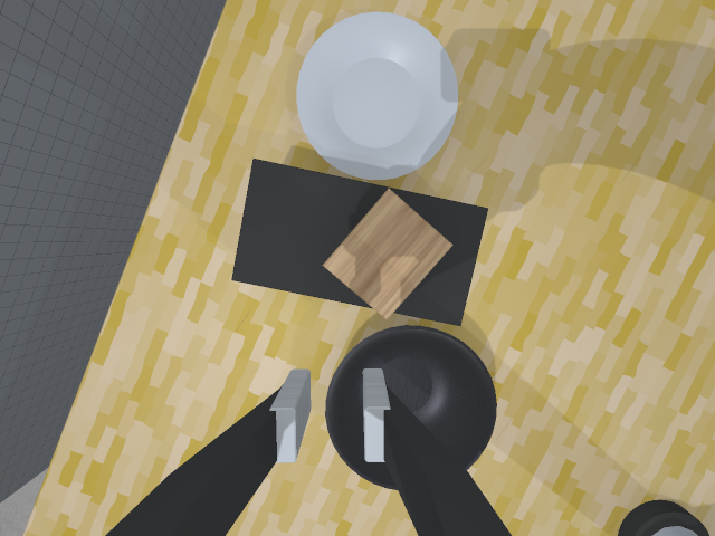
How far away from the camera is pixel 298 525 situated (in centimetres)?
37.5

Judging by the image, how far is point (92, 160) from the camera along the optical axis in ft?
2.046

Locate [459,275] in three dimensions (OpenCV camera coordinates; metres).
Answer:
(0.083, 0.006, 0.273)

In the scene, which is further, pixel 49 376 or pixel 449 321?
pixel 49 376

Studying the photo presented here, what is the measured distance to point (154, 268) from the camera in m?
0.349

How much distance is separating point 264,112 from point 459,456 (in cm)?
39.1

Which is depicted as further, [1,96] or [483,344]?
[1,96]

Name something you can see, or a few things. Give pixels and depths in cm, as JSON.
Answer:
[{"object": "bowl", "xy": [423, 385], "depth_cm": 35.9}, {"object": "block", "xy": [388, 254], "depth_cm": 23.6}, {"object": "box", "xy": [321, 218], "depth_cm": 26.7}, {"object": "plate", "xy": [377, 95], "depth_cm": 33.3}]

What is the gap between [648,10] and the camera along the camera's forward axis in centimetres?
33.4

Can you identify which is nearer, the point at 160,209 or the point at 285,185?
the point at 285,185

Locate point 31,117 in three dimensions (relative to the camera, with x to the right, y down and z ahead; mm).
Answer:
(-478, -221, 492)

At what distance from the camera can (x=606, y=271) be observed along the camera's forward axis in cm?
35.5

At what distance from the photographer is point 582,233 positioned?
352 mm

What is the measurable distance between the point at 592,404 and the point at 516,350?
106 mm

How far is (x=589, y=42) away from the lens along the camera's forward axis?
33.5 cm

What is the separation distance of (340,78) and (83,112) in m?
0.511

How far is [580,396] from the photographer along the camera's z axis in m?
0.367

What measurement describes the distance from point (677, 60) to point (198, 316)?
0.556 m
